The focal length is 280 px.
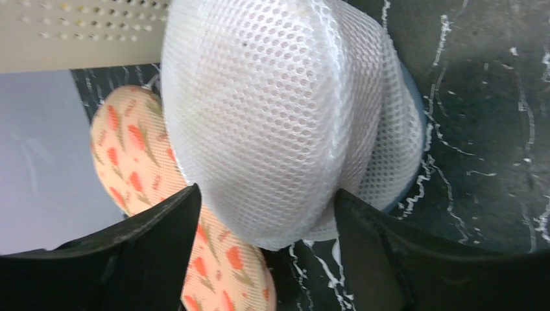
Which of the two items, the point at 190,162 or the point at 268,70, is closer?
the point at 268,70

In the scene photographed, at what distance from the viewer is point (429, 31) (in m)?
0.160

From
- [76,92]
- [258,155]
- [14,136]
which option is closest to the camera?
[258,155]

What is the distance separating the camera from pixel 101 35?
0.202 m

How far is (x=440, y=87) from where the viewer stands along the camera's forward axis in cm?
16.5

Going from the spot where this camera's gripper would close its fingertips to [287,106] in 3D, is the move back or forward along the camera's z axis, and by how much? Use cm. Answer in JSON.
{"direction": "back", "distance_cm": 3.1}

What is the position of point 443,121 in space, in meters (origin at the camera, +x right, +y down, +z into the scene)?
(0.106, -0.022, 0.169)

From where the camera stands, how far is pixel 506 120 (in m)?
0.152

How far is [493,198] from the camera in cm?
16.5

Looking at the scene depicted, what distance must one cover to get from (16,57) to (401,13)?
0.244 metres

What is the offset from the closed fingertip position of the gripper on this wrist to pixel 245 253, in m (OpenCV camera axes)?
(-0.020, 0.068, 0.104)

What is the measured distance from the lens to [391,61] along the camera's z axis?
0.142m

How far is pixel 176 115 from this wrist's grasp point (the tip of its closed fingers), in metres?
0.070

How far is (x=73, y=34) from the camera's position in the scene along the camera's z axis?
187mm

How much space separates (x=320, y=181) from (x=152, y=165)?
0.219 meters

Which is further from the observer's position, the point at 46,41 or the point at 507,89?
the point at 46,41

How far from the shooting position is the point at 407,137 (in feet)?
0.535

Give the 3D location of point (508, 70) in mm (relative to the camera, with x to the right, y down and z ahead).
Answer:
(126, -46, 146)

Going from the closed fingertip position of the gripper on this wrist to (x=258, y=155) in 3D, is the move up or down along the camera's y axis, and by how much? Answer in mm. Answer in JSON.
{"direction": "up", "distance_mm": 20}

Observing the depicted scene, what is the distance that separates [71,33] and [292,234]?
0.637ft

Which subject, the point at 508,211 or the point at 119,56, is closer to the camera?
the point at 508,211

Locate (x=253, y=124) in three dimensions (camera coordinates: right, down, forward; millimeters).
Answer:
(-7, -15, 127)

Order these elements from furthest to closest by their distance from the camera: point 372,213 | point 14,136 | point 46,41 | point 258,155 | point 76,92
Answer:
point 76,92, point 14,136, point 46,41, point 258,155, point 372,213

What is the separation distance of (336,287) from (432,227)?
106 millimetres

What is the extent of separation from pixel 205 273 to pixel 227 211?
18.0 centimetres

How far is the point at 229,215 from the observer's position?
0.160m

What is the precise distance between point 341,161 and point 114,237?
0.088 metres
